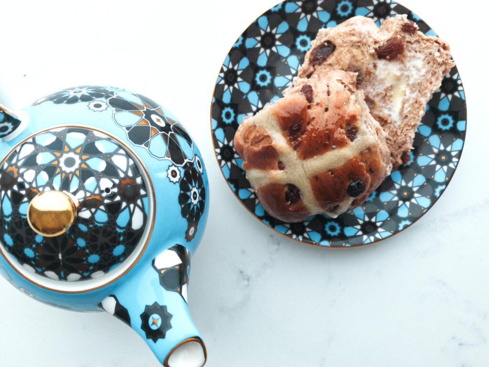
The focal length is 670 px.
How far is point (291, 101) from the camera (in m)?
0.475
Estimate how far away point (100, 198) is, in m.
0.378
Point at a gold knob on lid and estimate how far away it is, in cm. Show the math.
Pixel: (52, 212)
Endpoints: (28, 224), (77, 200)
Apparent size = √((77 - 28)² + (224 - 200)²) = 55 px
True size ≈ 2.7 cm
Depth = focal length × true size / apparent size = 670 × 2.7 / 55 = 32.9 cm
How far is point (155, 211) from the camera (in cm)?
39.3
